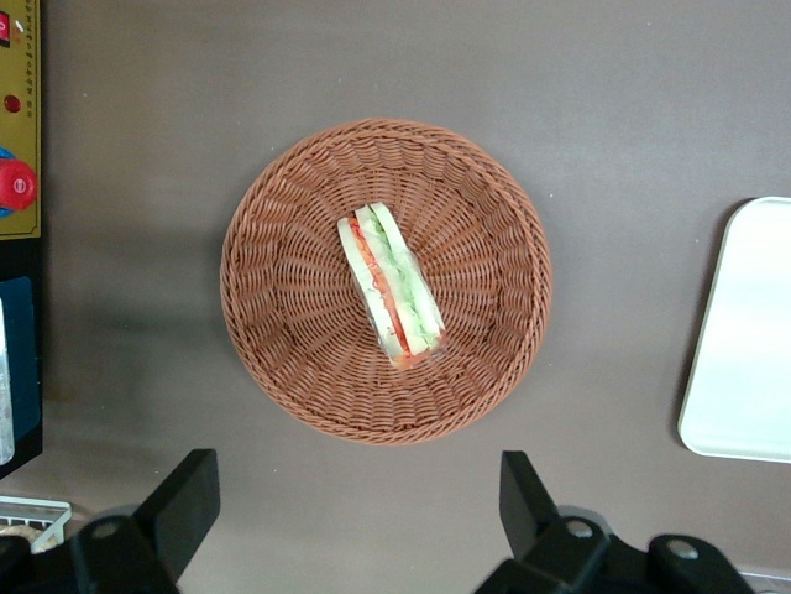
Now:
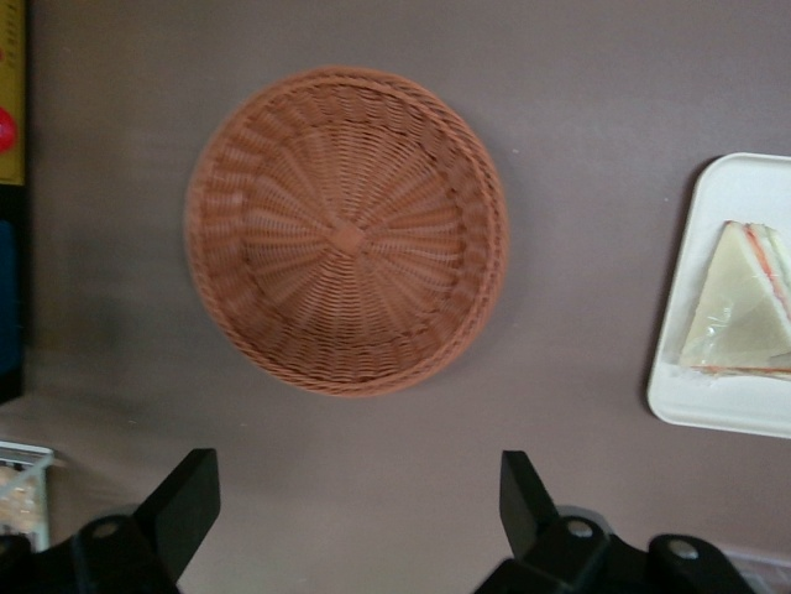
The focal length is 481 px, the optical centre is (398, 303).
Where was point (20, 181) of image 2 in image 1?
[38, 233]
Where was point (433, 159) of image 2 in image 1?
[470, 205]
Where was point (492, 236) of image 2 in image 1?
[536, 285]
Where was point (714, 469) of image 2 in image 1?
[743, 496]
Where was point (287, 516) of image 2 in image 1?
[320, 560]
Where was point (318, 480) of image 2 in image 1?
[352, 523]
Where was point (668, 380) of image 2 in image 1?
[698, 413]
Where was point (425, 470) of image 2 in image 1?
[461, 509]
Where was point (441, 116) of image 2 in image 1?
[486, 168]
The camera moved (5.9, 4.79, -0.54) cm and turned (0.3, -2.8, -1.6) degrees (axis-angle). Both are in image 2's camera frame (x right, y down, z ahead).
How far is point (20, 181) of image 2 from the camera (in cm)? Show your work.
In image 1: (38, 233)
Lens distortion: small
With the camera's turn undone = (38, 233) rotated by (-0.3, 2.8, 1.6) degrees = (76, 229)
Disparity in x = 76 - 20 = 56 px
Pixels from centre = 76 - 398 = -322 px
Depth = (focal length × move right - pixels from centre × move ahead) / disparity = (481 × 5.9 - (-322) × (-0.54)) / 56 = (2837.9 - 173.88) / 56 = 2664.02 / 56 = 47.6 cm
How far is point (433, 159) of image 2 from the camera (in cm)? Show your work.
In image 1: (470, 205)
Lens distortion: small
With the camera's turn undone = (470, 205) rotated by (-0.3, 2.8, 1.6) degrees = (497, 209)
Disparity in x = 497 - 433 = 64 px
Pixels from centre = 497 - 398 = 99 px
Depth = (focal length × move right - pixels from centre × move ahead) / disparity = (481 × 5.9 - 99 × (-0.54)) / 64 = (2837.9 - (-53.46)) / 64 = 2891.36 / 64 = 45.2 cm
